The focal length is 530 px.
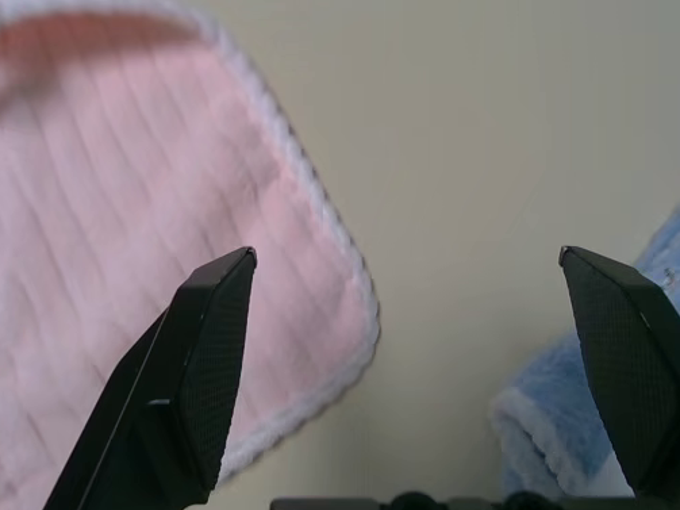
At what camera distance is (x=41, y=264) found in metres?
0.19

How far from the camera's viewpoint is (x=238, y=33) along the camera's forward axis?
0.757 ft

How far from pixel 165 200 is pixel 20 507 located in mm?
109

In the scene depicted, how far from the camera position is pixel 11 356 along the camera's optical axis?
18.3 cm

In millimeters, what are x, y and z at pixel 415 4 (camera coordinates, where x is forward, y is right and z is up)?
(238, 35, 115)

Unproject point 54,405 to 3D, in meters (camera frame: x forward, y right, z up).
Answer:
(0.180, -0.094, -0.049)

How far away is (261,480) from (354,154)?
0.424 ft

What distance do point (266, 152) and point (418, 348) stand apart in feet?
0.32

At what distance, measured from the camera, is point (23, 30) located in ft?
0.69

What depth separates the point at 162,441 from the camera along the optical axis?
0.08m

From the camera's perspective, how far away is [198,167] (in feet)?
0.68

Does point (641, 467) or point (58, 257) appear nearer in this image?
point (641, 467)

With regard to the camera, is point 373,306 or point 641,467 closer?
point 641,467

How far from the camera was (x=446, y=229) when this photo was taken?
8.51 inches

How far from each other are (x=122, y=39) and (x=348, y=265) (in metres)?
0.13

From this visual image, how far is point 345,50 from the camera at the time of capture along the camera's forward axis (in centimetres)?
23.3

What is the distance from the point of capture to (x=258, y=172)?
0.21 meters

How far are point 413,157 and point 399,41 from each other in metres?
0.06

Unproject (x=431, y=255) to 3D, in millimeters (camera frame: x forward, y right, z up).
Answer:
(213, 37, 0)

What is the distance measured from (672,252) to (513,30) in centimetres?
12.1
